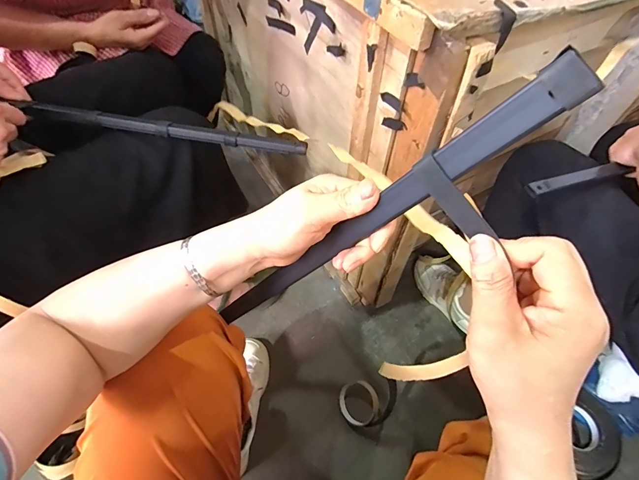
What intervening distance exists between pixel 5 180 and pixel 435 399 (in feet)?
2.505

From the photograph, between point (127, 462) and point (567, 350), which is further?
point (127, 462)

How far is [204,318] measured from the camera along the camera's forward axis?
0.361 meters

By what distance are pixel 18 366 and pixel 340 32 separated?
498mm

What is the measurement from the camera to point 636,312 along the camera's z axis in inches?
17.18

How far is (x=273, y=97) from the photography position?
30.82 inches

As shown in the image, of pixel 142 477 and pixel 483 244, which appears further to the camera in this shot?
pixel 142 477

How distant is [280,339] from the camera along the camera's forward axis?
79.4 cm

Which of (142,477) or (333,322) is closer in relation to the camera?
(142,477)

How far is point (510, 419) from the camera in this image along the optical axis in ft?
0.622

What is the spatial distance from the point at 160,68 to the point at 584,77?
699mm

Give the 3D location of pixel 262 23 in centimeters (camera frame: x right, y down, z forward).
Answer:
(-11.1, -42.0, 68.7)

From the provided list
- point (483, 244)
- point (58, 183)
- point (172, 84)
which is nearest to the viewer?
point (483, 244)

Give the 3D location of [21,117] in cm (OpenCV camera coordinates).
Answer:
(-33.7, -13.9, 39.9)

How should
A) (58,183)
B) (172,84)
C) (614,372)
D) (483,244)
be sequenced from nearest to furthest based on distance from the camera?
(483,244) < (58,183) < (614,372) < (172,84)

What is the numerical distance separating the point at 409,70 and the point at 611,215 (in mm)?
348

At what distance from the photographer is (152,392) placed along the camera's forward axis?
329mm

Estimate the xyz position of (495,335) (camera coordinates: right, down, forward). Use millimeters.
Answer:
(91, 50, 184)

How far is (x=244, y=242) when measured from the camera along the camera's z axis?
0.879 ft

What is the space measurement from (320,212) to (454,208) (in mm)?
84

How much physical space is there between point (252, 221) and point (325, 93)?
1.301ft

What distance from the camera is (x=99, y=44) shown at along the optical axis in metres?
0.643

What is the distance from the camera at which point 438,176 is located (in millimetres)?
205
